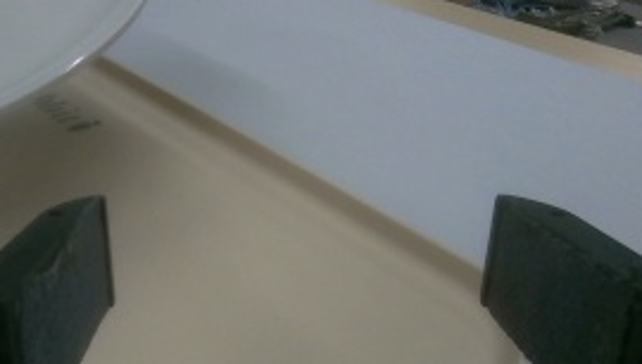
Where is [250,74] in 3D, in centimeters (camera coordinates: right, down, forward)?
(-4.9, -7.3, 35.1)

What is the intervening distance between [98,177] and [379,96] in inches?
7.19

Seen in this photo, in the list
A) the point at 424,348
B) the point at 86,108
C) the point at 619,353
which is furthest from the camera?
the point at 86,108

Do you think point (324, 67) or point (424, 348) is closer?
point (424, 348)

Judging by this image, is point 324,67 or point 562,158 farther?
point 324,67

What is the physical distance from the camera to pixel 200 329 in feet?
0.654

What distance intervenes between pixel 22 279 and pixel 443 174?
24.9 cm

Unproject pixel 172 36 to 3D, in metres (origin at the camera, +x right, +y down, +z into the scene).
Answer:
(-0.114, -0.112, 0.387)

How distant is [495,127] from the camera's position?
0.327 m

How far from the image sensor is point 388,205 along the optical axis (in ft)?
0.873

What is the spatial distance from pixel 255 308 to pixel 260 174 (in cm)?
8.4

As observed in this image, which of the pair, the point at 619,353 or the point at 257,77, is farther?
the point at 257,77

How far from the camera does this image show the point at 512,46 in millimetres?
412

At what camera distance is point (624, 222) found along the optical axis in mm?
273

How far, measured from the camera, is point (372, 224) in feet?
0.811

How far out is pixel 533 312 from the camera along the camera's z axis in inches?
3.57

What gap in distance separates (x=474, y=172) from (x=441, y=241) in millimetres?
59

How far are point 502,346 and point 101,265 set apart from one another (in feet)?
0.563

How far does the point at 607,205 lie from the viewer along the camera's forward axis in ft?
0.926

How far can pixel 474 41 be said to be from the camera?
417 millimetres

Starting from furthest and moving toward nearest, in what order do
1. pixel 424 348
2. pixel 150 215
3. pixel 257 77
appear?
1. pixel 257 77
2. pixel 150 215
3. pixel 424 348

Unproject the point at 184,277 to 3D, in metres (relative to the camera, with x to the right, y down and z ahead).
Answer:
(-0.059, 0.041, 0.217)

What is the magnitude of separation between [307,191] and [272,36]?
18.2cm
